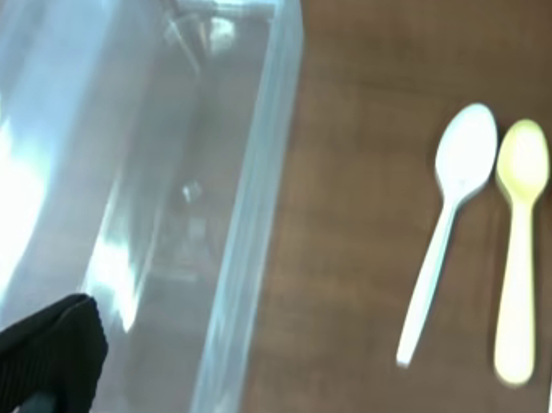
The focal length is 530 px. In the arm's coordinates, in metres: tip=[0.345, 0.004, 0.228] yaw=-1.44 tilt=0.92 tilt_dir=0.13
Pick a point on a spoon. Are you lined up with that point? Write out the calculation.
Spoon: pixel (467, 149)
Where the gripper would land, going straight down: (354, 384)
Offset right in the image ≈ 0.073 m
Offset up in the image ≈ 0.141 m
Image right, in the arm's axes = (cos(yaw), sin(yaw)) = (cos(-1.44), sin(-1.44)) = (0.130, -0.991)
Image up, in the arm's axes = (-sin(yaw), cos(yaw)) = (0.991, 0.130)
Move = offset right × image right + offset up × image up = 0.073 × (0.130, -0.991) + 0.141 × (0.991, 0.130) = (0.149, -0.054) m
Goal = tip + move = (0.345, 0.004) + (0.149, -0.054) = (0.494, -0.050) m
Length of the move = √(0.149² + (-0.054)²) = 0.158 m
Lined up (within 0.02 m)? 0.158 ≥ 0.02, so no
